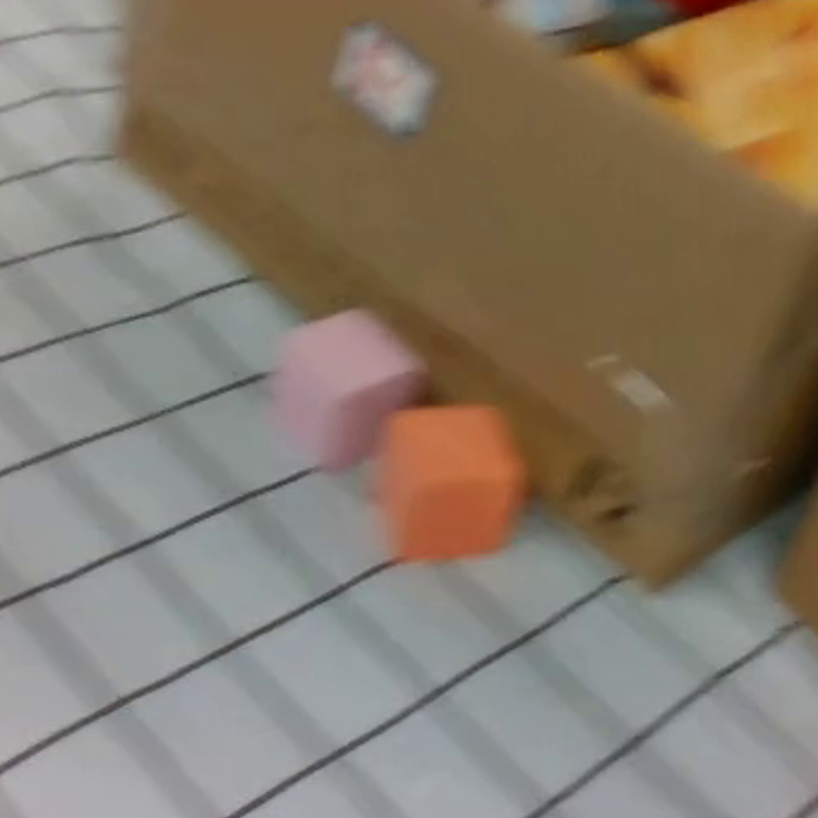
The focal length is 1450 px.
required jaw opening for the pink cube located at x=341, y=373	47 millimeters.
